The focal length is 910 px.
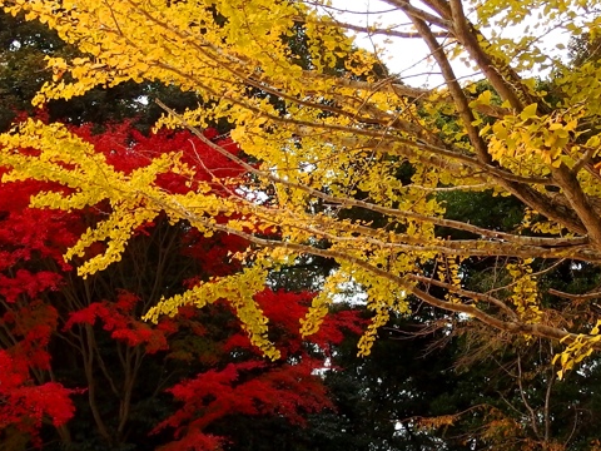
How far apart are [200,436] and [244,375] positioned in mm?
1347

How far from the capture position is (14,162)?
3751mm

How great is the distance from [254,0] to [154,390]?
7155 mm

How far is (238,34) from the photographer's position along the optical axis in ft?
9.34

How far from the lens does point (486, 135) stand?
8.80ft

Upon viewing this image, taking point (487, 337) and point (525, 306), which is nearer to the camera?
point (525, 306)

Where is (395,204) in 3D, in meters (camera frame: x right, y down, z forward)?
(0.42, -0.09, 3.98)

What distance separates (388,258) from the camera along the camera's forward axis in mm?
3849

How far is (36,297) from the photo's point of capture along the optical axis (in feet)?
28.0

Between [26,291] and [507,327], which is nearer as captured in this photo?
[507,327]

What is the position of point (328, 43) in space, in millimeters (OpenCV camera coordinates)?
(103, -657, 3264)

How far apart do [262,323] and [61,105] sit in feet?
23.6

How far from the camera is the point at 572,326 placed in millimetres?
5193

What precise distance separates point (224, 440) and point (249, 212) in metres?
5.12

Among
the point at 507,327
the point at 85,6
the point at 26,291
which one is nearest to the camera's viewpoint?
the point at 85,6

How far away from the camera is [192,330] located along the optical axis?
8910 millimetres

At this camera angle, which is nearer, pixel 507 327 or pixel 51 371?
pixel 507 327

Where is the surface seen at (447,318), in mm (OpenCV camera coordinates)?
(1522, 961, 9358)

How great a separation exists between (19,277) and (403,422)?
6.65 m

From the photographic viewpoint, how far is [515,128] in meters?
2.21

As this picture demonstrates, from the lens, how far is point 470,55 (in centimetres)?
252

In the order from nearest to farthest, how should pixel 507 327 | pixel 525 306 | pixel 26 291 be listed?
pixel 507 327, pixel 525 306, pixel 26 291

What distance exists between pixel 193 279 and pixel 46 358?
1446mm
